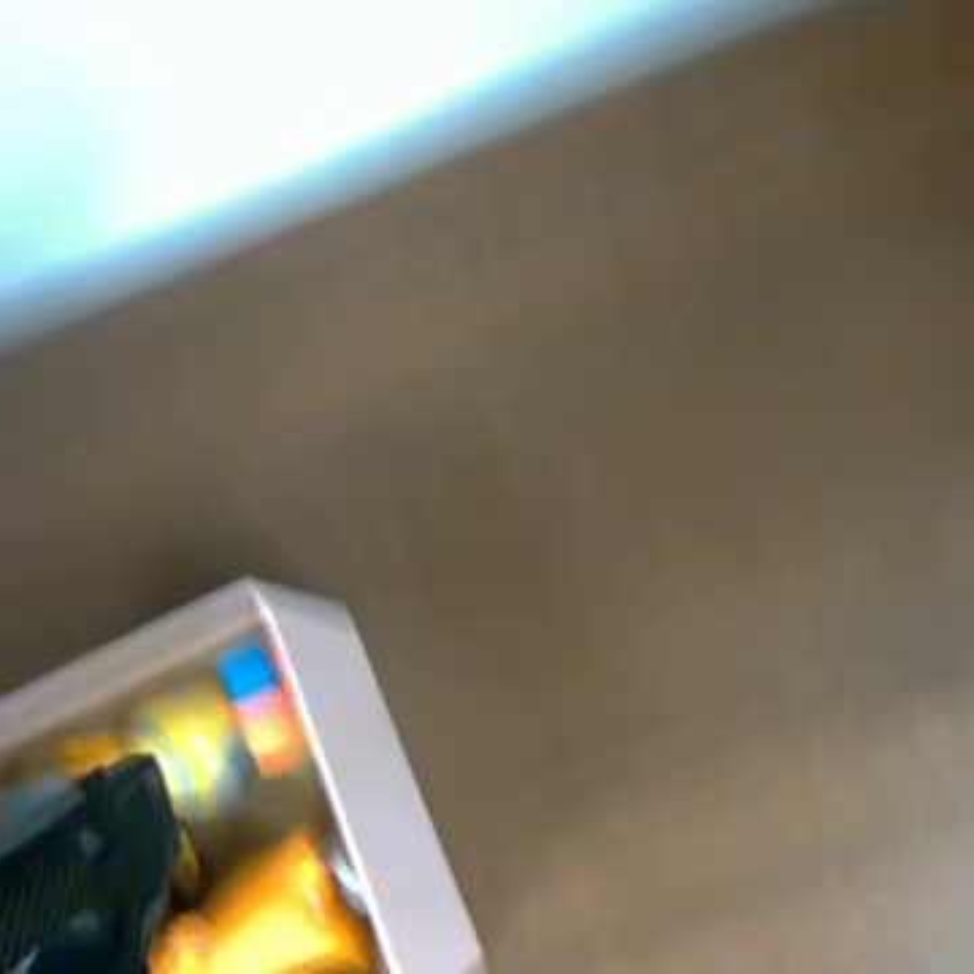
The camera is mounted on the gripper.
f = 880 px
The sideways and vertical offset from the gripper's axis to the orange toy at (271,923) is 0.14m to the left and 0.26m down.
